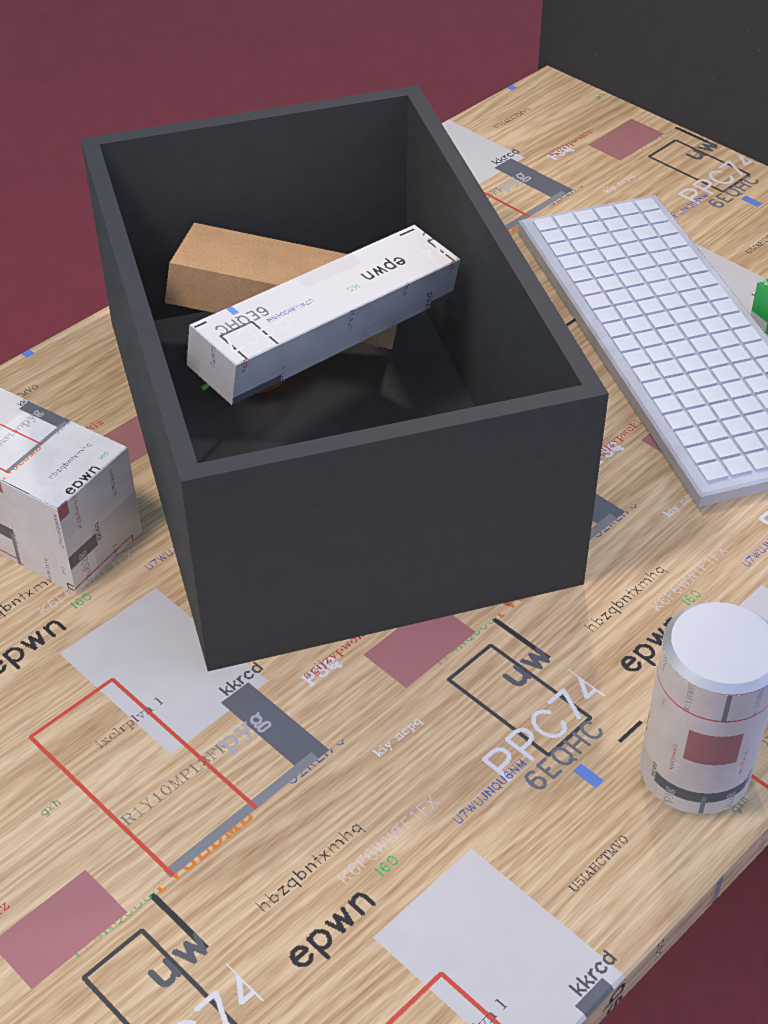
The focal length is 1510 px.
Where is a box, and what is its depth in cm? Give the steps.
Pixel: (320, 313)
Endpoints: (305, 273), (341, 350)
Size in pixels = √((341 − 305)² + (350 − 273)²) = 85 px
True size ≈ 5.8 cm
Depth = focal length × true size ÷ size in pixels = 1510 × 5.8 ÷ 85 = 103.0 cm
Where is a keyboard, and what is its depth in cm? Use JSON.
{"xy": [666, 338], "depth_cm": 118.3}
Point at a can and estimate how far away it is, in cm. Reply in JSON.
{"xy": [707, 708], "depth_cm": 82.0}
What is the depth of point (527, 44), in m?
3.030
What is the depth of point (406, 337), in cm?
120.9
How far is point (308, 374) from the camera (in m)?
1.177
